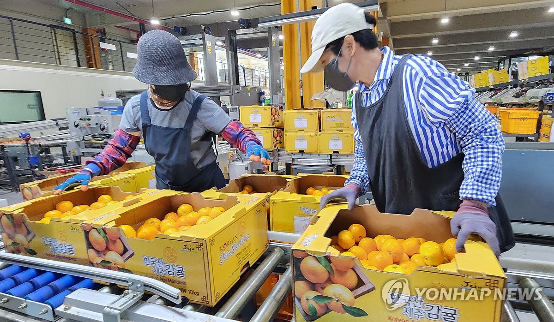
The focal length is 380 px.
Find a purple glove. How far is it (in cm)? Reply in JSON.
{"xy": [474, 225], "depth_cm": 91.5}
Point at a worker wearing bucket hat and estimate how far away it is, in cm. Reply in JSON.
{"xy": [171, 124], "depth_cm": 163.7}
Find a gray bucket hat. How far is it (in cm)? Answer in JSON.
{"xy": [161, 60], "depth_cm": 145.4}
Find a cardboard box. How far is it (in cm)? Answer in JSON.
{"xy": [189, 247], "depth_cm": 92.8}
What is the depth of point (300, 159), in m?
3.859
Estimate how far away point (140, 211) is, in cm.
124.1
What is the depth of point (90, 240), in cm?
107.3
